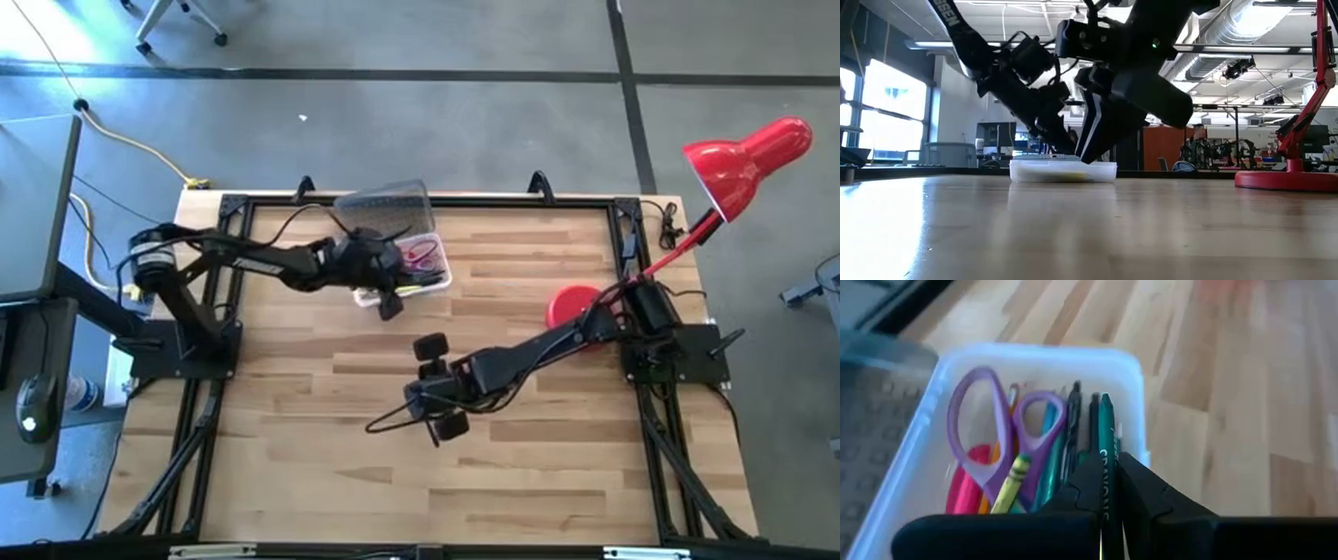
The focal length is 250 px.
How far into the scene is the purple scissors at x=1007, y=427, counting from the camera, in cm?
The depth is 16.1 centimetres.
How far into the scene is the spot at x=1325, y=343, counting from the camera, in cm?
The depth is 23.7 centimetres.
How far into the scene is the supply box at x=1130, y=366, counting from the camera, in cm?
The depth is 21.6 centimetres.
